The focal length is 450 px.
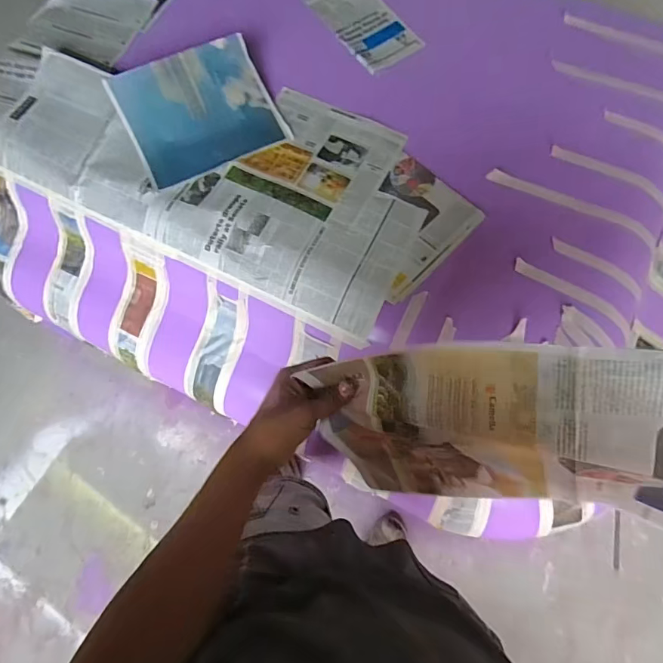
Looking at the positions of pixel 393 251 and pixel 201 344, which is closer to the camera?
pixel 393 251

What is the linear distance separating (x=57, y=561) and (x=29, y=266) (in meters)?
0.819

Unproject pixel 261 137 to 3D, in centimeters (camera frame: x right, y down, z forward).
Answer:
(-15.4, -42.7, 98.5)

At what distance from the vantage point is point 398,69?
1.192 meters

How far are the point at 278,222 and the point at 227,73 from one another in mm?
356

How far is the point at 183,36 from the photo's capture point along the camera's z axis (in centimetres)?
106.9

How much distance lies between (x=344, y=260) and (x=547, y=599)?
1.055 metres

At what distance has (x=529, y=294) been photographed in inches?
32.27

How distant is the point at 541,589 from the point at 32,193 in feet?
5.258

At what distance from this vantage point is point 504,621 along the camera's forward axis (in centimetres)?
116.1

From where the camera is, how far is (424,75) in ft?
3.874

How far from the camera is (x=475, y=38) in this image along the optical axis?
112.6 cm

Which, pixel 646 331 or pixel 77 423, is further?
pixel 77 423

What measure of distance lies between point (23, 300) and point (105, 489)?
0.582 meters

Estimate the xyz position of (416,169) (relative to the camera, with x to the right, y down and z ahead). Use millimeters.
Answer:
(174, -333, 918)

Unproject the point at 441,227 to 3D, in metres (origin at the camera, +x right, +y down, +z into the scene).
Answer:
(0.216, -0.204, 0.880)

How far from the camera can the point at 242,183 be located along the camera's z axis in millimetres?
924

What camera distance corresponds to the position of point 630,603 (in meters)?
1.172

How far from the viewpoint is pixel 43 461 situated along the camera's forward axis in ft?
4.414

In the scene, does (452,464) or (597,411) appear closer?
(597,411)

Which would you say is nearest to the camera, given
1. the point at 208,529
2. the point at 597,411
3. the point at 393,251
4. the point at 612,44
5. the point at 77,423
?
the point at 597,411

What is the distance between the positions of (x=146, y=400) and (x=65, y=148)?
73.7cm

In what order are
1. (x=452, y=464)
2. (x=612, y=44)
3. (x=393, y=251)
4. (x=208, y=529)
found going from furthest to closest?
(x=612, y=44) → (x=393, y=251) → (x=452, y=464) → (x=208, y=529)
